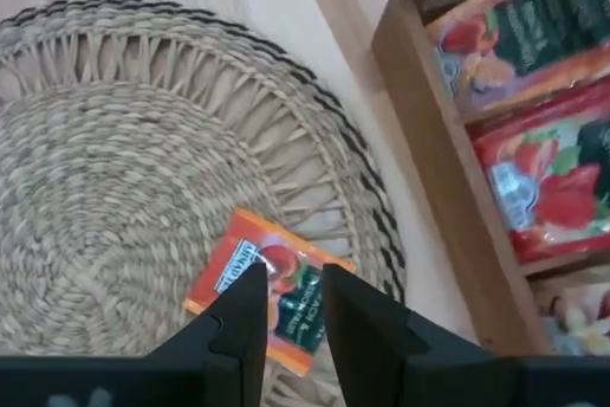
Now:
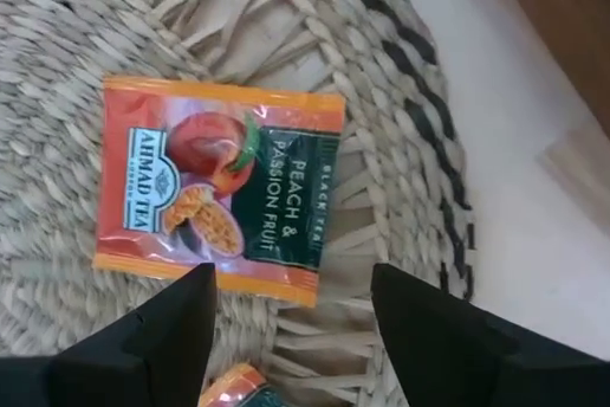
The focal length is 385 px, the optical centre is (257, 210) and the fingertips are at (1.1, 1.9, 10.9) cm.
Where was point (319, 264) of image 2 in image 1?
[314, 353]
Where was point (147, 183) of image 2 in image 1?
[237, 270]
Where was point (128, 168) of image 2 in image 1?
[231, 258]
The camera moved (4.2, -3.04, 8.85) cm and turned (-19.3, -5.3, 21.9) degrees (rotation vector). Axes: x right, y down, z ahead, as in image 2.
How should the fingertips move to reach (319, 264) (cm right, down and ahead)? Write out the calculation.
Same point in image 1: (314, 353)
Lens distortion: small
Without the rotation = (314, 353) rotated by (19.3, 5.3, -21.9) degrees = (370, 185)
Disparity in y = 185 - 264 = -79 px
Pixels from centre = 185 - 210 = -25 px
Depth = (focal length * move down - pixels from centre * move ahead) / disparity = (385 * (-3.04) - (-25) * 8.85) / (-79) = (-1170.4 - (-221.25)) / (-79) = -949.15 / (-79) = 12.0 cm
Right of the camera = (x - centre x) * depth / focal length = (319 - 257) * 12.0 / 385 = 1.9 cm
Down from the camera = (y - centre y) * depth / focal length = (264 - 210) * 12.0 / 385 = 1.7 cm
From the fingertips = (right, down, depth) - fingertips = (1.9, 1.7, 12.0) - (1.1, 1.9, 10.9) = (0.8, -0.2, 1.1) cm
Between the fingers? maybe
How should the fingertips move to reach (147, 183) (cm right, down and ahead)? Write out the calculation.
Same point in image 1: (237, 270)
Lens distortion: small
Without the rotation = (237, 270) rotated by (19.3, 5.3, -21.9) degrees = (271, 138)
Disparity in x = 271 - 147 = 124 px
Pixels from centre = 271 - 257 = 14 px
Depth = (focal length * move right - pixels from centre * move ahead) / disparity = (385 * 4.2 - 14 * 8.85) / 124 = (1617 - 123.9) / 124 = 1493.1 / 124 = 12.0 cm
Right of the camera = (x - centre x) * depth / focal length = (147 - 257) * 12.0 / 385 = -3.4 cm
Down from the camera = (y - centre y) * depth / focal length = (183 - 210) * 12.0 / 385 = -0.8 cm
From the fingertips = (right, down, depth) - fingertips = (-3.4, -0.8, 12.0) - (1.1, 1.9, 10.9) = (-4.5, -2.7, 1.1) cm
Between the fingers? no
